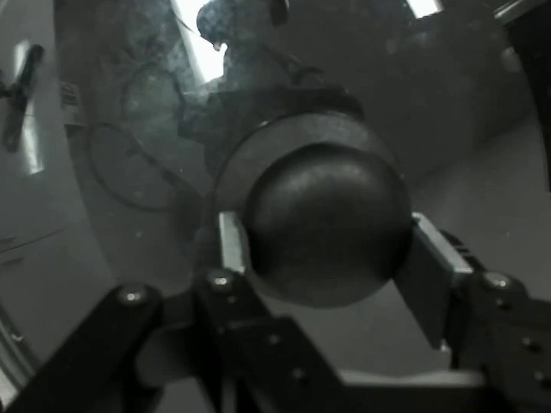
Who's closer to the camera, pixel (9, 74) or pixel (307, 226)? pixel (307, 226)
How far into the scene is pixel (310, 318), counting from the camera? 20.0 cm
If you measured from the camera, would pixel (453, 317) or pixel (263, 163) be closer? pixel (453, 317)
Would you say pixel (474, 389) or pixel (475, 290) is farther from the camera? pixel (475, 290)
